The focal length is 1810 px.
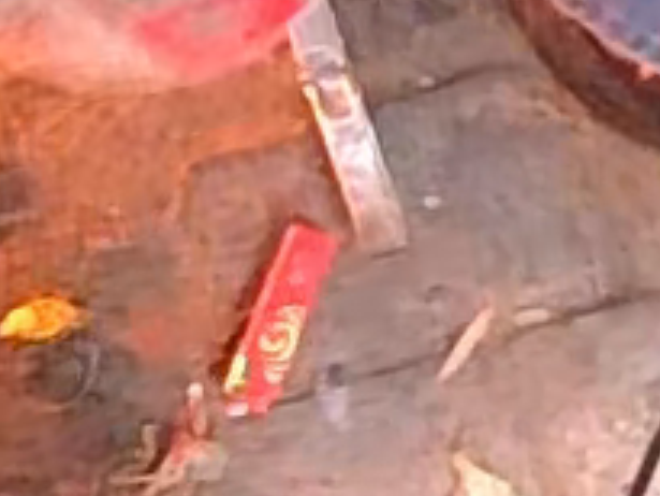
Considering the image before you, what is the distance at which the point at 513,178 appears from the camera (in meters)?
0.84

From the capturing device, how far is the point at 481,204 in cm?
84.1

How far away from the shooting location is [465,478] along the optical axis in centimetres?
80.1

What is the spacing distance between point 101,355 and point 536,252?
203mm

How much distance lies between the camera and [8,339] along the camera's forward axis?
0.81 m

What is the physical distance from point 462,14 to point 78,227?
0.21 m

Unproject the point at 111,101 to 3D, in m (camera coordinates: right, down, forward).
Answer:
(-0.103, -0.069, 0.845)

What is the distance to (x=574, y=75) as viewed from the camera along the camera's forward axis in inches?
33.67

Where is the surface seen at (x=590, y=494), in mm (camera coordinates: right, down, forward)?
(114, 108, 797)

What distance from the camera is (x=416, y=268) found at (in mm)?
827

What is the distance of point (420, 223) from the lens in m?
0.84

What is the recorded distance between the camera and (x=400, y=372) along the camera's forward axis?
2.672ft

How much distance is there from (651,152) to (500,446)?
156 mm

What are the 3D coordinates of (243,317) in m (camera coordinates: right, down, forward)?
(-0.039, 0.031, 0.819)

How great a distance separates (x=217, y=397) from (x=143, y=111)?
5.59 inches

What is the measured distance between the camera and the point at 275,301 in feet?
2.69

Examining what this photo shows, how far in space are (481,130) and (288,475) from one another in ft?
0.62

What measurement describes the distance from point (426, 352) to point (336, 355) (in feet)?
0.13
